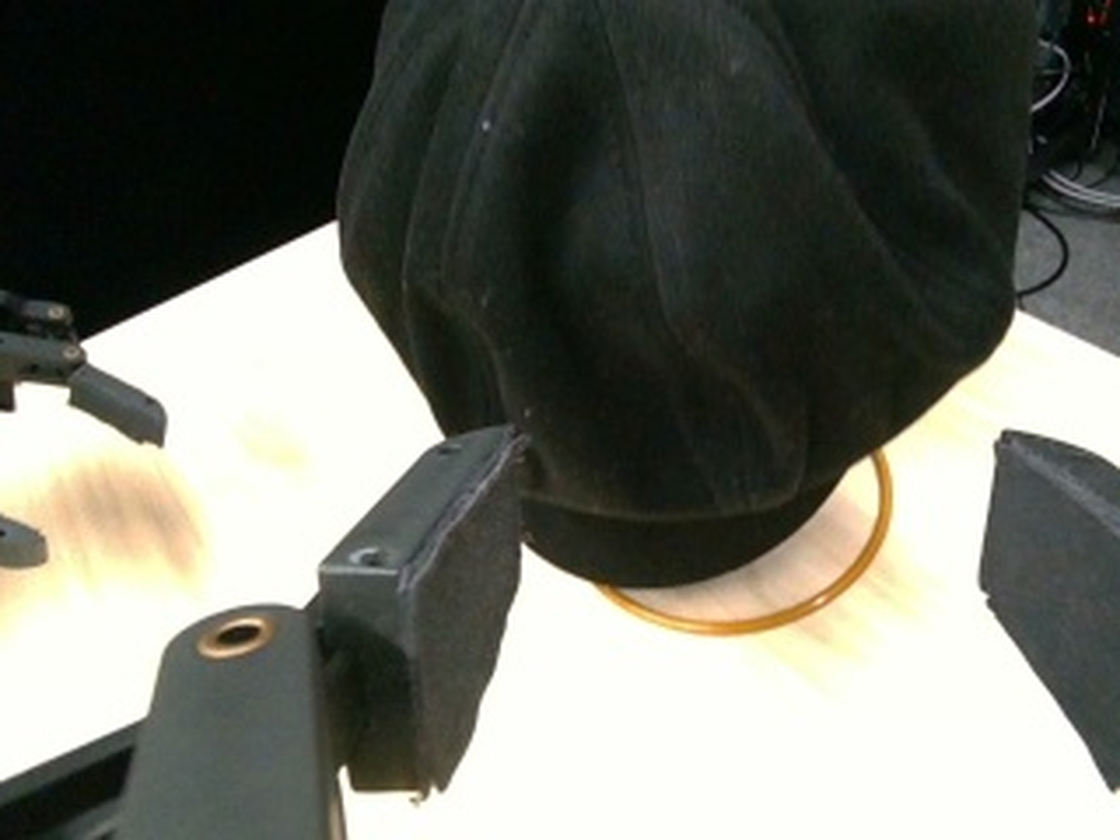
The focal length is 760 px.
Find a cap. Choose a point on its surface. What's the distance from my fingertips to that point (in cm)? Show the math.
Where the fingertips would meet: pixel (737, 478), depth ≈ 11.2 cm
Cap: pixel (691, 264), depth ≈ 17.1 cm
Ahead = object depth - fingertip depth = 17.1 - 11.2 = 5.9 cm
Right of the fingertips ≈ -0.6 cm
Down from the fingertips ≈ -4.4 cm
Straight-line distance = √(ahead² + right² + down²) = √(5.9² + (-0.6)² + (-4.4)²) = 7.4 cm
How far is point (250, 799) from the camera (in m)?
0.048
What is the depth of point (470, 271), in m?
0.179
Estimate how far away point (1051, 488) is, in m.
0.086
